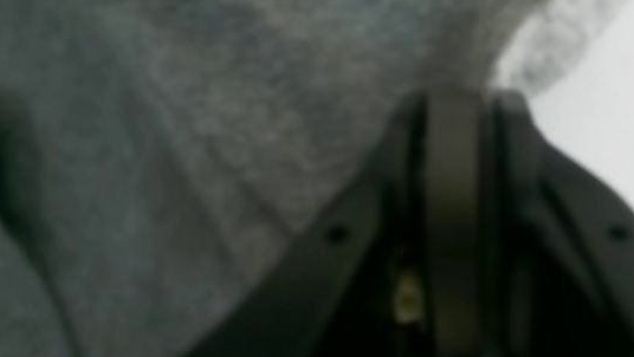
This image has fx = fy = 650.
Is pixel [351, 18] in excess of 10 inches from the lens?
A: No B: Yes
Answer: A
Estimate, in the real 3D scene, the distance from pixel [392, 26] to pixel [351, 18].
Answer: 0.3 inches
Is it pixel [53, 285] or pixel [392, 26] that's closer to the camera?
A: pixel [392, 26] B: pixel [53, 285]
Answer: A
What is the distance between the camera and pixel [609, 124]?
A: 15.6 inches B: 5.0 inches C: 27.6 inches D: 8.8 inches
Answer: B
Give the depth of pixel [6, 224] relative to the camera.
A: 6.0 inches B: 12.7 inches
Answer: A
Estimate how far from the lens pixel [629, 97] is.
A: 2.4 inches B: 4.9 inches
Answer: B
Estimate, in the real 3D scene, the distance from pixel [629, 97] to pixel [6, 224].
A: 3.7 inches B: 5.2 inches
Answer: B
